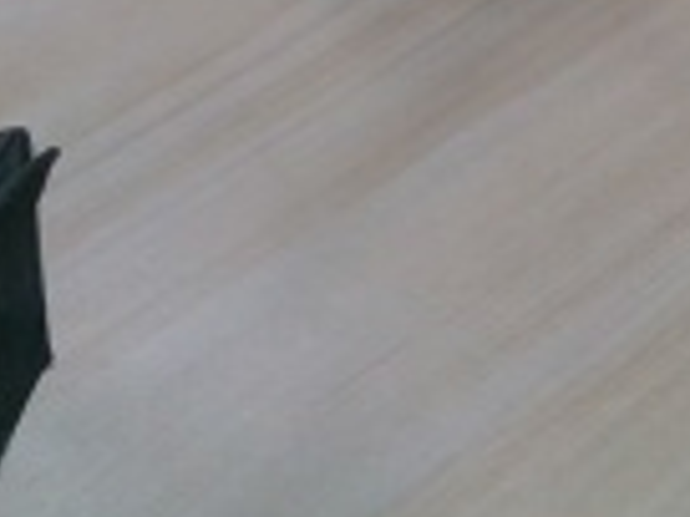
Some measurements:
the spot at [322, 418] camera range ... 6.8 in
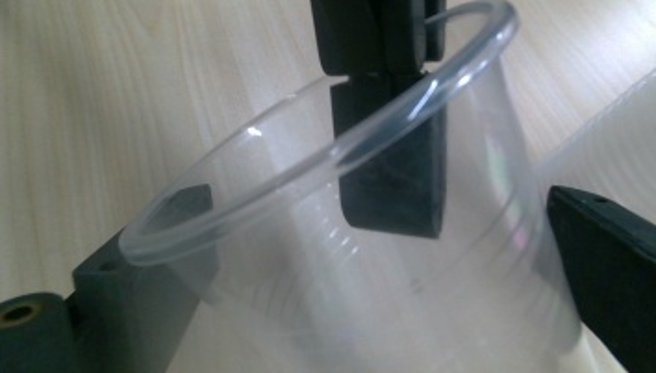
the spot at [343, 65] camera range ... 2.9 in
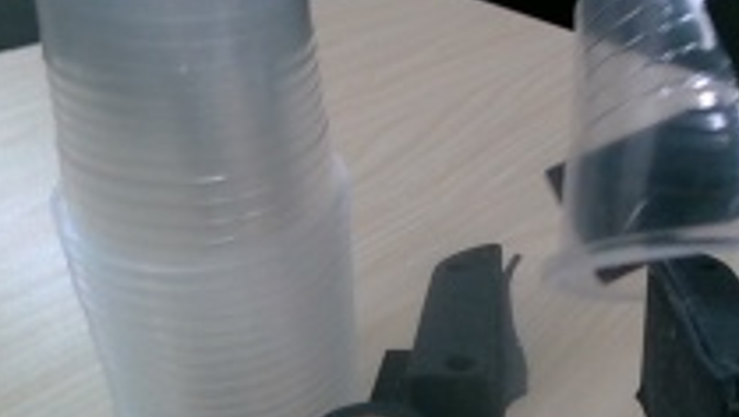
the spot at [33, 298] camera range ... 12.5 in
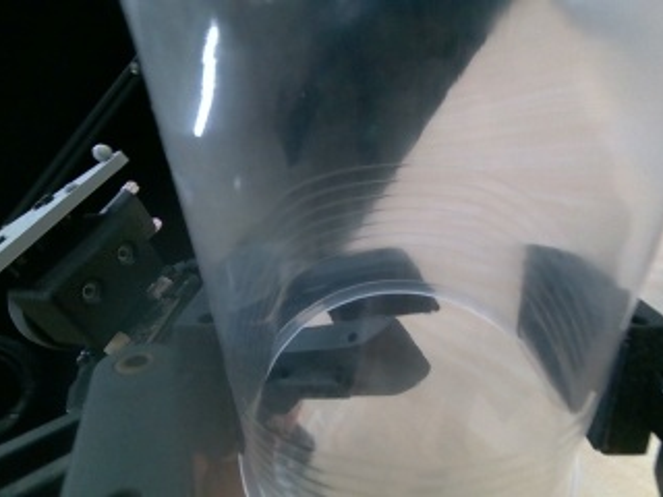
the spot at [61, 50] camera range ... 37.7 in
